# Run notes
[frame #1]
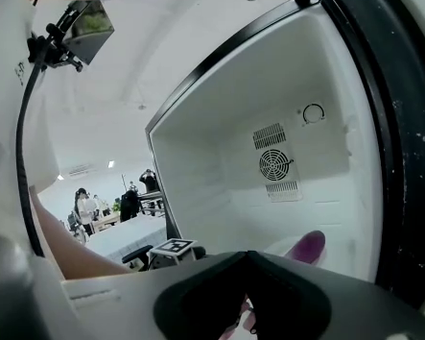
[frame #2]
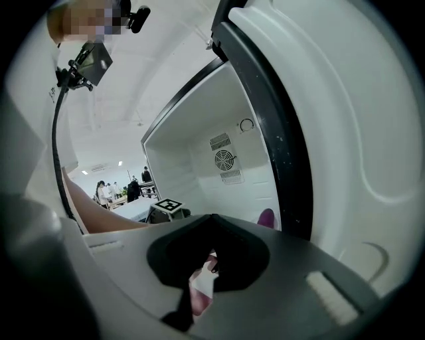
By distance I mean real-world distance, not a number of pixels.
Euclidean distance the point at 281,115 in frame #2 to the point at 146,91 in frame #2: 392 centimetres
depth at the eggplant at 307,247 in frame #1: 21 centimetres
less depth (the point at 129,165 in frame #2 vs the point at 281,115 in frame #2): the point at 281,115 in frame #2
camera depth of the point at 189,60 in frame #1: 312 centimetres
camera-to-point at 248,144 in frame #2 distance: 33 centimetres
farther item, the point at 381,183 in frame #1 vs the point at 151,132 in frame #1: the point at 151,132 in frame #1
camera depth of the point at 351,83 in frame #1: 7 centimetres
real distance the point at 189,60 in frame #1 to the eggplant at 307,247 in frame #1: 407 centimetres
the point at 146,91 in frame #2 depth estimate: 234 centimetres
